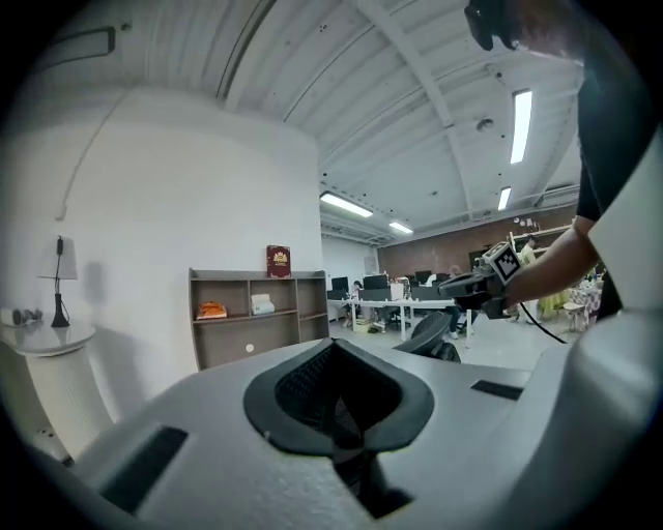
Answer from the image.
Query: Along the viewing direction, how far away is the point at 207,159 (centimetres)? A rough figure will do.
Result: Approx. 81 centimetres.
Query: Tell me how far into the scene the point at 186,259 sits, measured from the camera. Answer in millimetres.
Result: Approx. 716 millimetres.
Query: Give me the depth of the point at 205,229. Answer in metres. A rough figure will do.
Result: Approx. 0.80 metres.
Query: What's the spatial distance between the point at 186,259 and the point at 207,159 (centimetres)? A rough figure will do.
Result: Approx. 72 centimetres.
